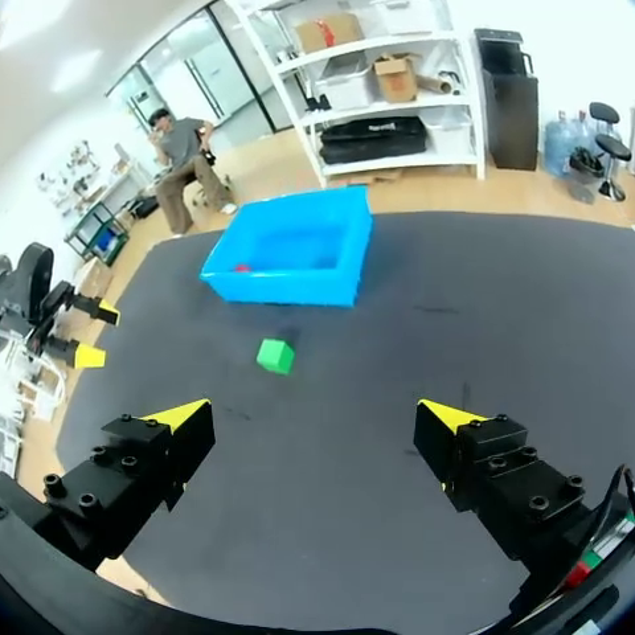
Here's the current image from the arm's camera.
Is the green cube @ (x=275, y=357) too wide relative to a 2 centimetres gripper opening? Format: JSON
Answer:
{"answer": true}
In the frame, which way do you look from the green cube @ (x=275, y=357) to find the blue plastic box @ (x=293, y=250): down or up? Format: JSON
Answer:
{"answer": "up"}
